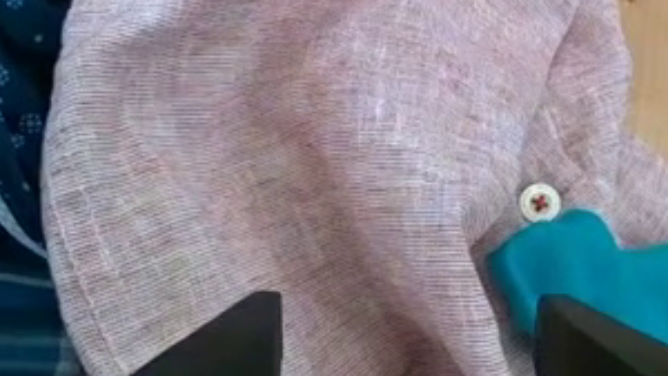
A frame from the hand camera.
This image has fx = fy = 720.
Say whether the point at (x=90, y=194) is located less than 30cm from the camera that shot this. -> Yep
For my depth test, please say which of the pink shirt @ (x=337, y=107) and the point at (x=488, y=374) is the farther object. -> The pink shirt @ (x=337, y=107)
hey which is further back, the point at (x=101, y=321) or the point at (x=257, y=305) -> The point at (x=101, y=321)
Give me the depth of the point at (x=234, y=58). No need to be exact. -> Approximately 20cm
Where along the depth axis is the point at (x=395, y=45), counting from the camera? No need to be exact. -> Approximately 21cm
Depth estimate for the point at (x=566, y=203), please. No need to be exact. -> Approximately 23cm
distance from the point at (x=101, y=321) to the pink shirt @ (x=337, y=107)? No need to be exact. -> Approximately 8cm
